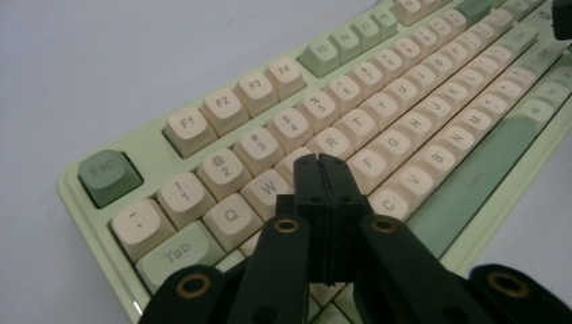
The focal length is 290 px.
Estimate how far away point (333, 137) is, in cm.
13.9
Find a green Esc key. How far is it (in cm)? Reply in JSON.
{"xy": [109, 177], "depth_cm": 11.3}
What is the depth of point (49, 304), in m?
0.121
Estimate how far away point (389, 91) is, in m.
0.160
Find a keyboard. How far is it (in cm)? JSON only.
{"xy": [421, 93], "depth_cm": 16.5}
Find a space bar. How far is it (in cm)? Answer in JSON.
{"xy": [449, 208], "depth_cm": 12.5}
